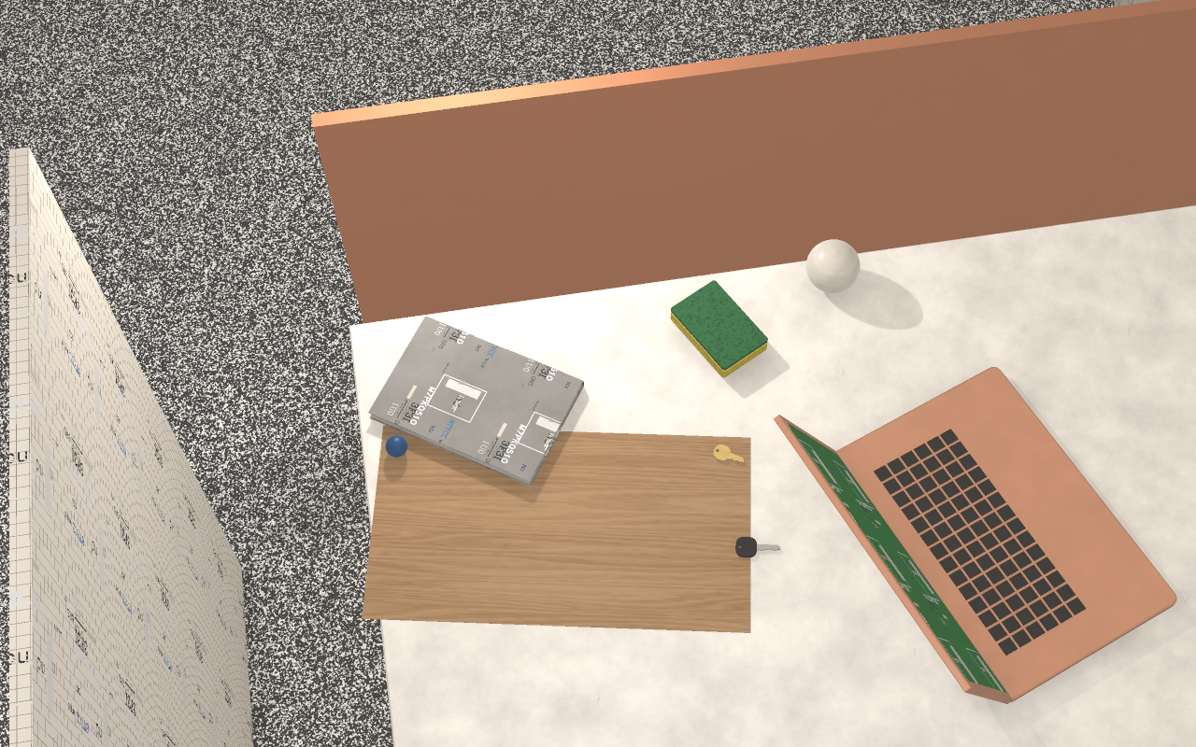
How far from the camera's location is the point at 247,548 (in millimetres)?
2824

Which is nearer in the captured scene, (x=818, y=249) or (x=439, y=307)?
(x=818, y=249)

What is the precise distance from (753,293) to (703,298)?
7.3 cm

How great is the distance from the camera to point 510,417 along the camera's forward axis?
6.906 ft

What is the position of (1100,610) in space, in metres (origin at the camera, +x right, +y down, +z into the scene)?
(0.568, 0.268, 1.986)

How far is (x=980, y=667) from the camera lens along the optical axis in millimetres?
1892

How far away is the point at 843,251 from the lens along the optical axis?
215.2 cm

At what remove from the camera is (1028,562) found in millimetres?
2013

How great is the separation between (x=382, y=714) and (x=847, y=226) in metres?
1.025

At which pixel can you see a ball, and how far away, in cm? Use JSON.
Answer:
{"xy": [832, 266], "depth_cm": 214.7}

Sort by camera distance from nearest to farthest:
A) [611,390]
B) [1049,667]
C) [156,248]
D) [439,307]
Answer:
[1049,667]
[611,390]
[439,307]
[156,248]

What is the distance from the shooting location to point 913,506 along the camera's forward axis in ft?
6.718

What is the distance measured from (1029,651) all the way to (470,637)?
2.060 feet

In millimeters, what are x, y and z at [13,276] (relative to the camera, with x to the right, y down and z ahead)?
(-574, -95, 1725)

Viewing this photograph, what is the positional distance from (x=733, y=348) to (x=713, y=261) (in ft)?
1.723

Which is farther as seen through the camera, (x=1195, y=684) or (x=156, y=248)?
(x=156, y=248)

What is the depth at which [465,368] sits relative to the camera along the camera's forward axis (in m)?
2.138

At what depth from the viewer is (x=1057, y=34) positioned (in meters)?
2.278
